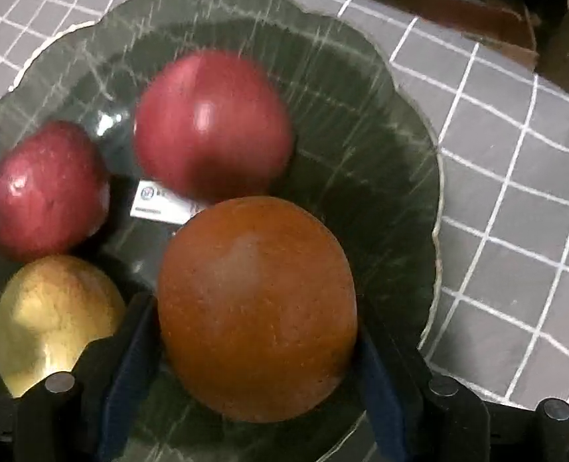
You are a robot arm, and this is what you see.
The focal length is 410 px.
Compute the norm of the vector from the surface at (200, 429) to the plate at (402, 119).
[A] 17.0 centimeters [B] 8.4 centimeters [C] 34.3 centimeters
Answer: [A]
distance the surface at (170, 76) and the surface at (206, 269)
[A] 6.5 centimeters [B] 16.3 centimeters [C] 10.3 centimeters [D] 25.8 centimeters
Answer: [C]
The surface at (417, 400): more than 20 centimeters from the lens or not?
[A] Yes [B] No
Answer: [B]
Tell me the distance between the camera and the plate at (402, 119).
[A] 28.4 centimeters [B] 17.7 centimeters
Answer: [B]
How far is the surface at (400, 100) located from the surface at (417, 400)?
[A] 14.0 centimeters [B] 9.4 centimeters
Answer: [A]
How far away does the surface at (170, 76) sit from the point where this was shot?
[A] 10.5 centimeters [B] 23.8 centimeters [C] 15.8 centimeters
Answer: [C]
